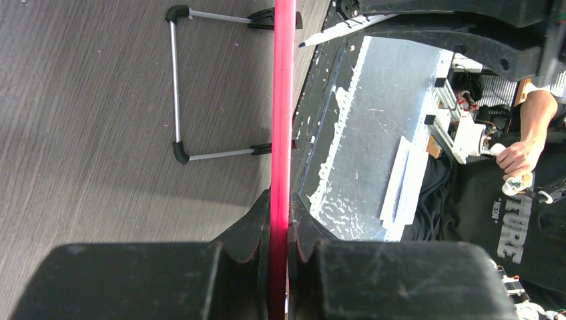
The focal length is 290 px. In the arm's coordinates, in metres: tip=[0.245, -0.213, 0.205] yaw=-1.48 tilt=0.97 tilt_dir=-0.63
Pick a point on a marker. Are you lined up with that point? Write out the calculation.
Marker: at (362, 21)
Going straight down, the gripper lands at: (144, 151)
Gap right in the picture ≈ 0.116 m
Gap up in the picture ≈ 0.110 m
Picture right, in the arm's axes = (cos(yaw), sin(yaw)) = (cos(-1.48), sin(-1.48)) = (0.091, -0.996)
Picture up, in the arm's axes = (-sin(yaw), cos(yaw)) = (0.996, 0.091)
Move = gap right × picture right + gap up × picture up = 0.116 × (0.091, -0.996) + 0.110 × (0.996, 0.091) = (0.120, -0.106) m
New position = tip + move = (0.245, -0.213) + (0.120, -0.106) = (0.365, -0.319) m
Length of the move = √(0.120² + (-0.106)²) = 0.160 m
Lined up (within 0.02 m)? 0.160 ≥ 0.02, so no
